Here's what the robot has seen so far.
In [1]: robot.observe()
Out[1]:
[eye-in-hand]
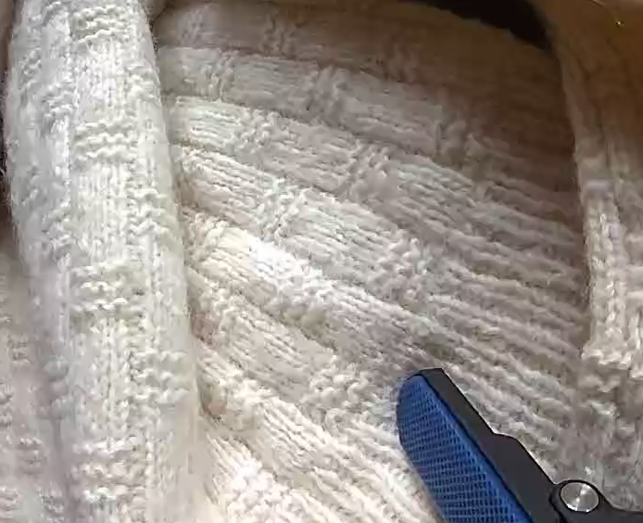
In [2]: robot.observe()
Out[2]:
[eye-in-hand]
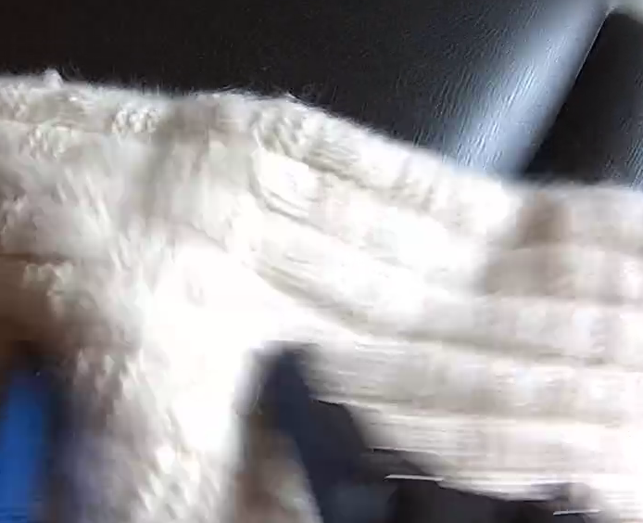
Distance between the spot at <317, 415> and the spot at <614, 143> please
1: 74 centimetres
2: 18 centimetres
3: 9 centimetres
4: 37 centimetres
2: 18 centimetres

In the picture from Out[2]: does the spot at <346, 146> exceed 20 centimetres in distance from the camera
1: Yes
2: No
2: No

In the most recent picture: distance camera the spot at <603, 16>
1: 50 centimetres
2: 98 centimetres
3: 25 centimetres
3: 25 centimetres

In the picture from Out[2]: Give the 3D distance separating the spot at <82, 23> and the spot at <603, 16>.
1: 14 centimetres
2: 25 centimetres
2: 25 centimetres

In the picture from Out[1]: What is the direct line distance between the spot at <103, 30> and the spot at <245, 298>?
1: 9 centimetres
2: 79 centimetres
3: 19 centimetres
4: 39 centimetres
1: 9 centimetres

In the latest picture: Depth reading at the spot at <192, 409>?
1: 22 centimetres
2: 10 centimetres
2: 10 centimetres

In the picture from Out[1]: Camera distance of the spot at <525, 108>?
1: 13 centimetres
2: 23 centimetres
1: 13 centimetres

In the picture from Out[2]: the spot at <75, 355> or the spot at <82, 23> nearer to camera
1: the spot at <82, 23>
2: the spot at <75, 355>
2: the spot at <75, 355>

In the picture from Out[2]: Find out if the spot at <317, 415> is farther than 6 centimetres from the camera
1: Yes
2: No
1: Yes

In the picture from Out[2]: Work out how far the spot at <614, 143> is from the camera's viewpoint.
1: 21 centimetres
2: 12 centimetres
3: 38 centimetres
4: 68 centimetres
1: 21 centimetres

